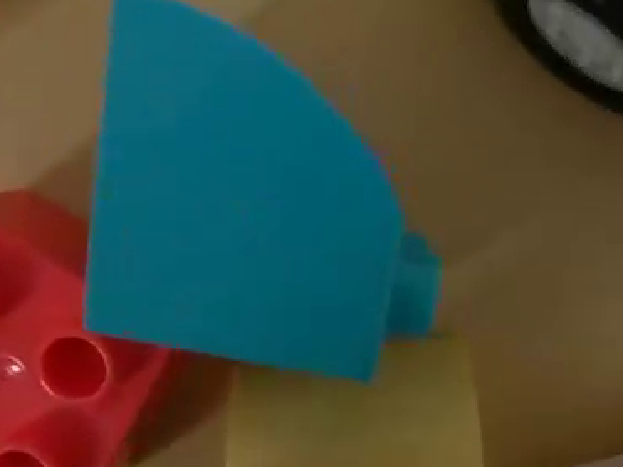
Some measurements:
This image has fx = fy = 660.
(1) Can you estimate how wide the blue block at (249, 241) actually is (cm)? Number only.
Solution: 3
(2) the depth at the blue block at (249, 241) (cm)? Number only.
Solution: 6
